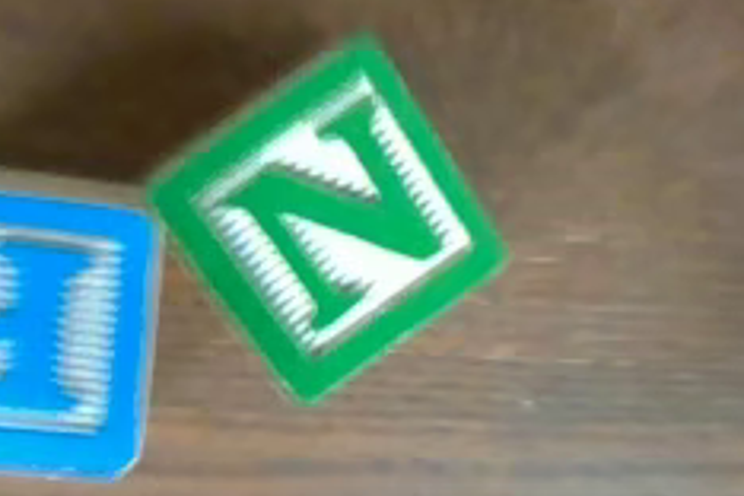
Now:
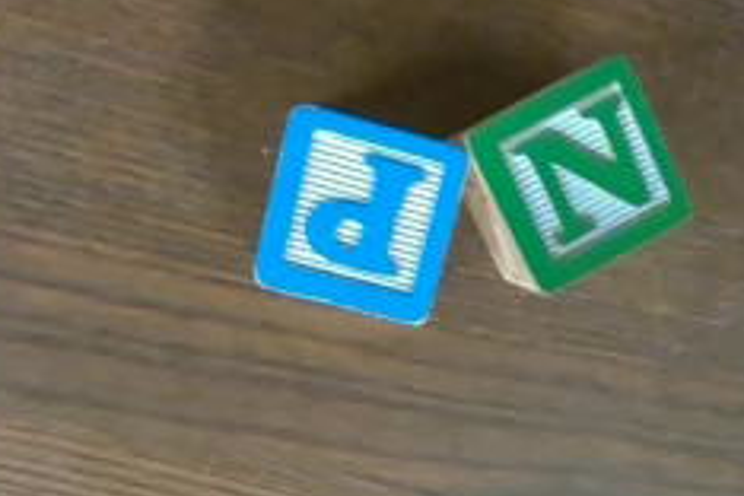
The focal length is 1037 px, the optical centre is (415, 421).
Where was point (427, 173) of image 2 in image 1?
[97, 253]
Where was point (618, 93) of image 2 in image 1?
[370, 97]
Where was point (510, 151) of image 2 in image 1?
[218, 205]
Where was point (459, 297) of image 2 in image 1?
[216, 377]
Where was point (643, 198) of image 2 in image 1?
[430, 247]
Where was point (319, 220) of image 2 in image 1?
out of view
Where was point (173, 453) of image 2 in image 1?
out of view
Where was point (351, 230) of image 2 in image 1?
out of view
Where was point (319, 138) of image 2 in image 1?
out of view
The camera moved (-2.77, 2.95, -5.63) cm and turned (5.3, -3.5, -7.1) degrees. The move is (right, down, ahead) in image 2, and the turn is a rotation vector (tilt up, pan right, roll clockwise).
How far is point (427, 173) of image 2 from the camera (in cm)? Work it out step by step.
Same point in image 1: (97, 253)
Lens distortion: small
Corrected for the turn = (97, 253) rotated by (-5.3, 3.5, 7.1) degrees = (185, 319)
Parallax in x = 185 - 427 = -242 px
Pixels from centre = 185 - 415 = -230 px
Depth = (focal length * move right - pixels from centre * move ahead) / parallax = (1037 * (-2.77) - (-230) * (-5.63)) / (-242) = (-2872.49 - 1294.9) / (-242) = -4167.39 / (-242) = 17.2 cm
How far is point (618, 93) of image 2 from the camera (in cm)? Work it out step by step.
Same point in image 1: (370, 97)
Lens distortion: small
Corrected for the turn = (370, 97) rotated by (-5.3, 3.5, 7.1) degrees = (467, 200)
Parallax in x = 467 - 618 = -151 px
Pixels from centre = 467 - 415 = 52 px
Depth = (focal length * move right - pixels from centre * move ahead) / parallax = (1037 * (-2.77) - 52 * (-5.63)) / (-151) = (-2872.49 - (-292.76)) / (-151) = -2579.73 / (-151) = 17.1 cm
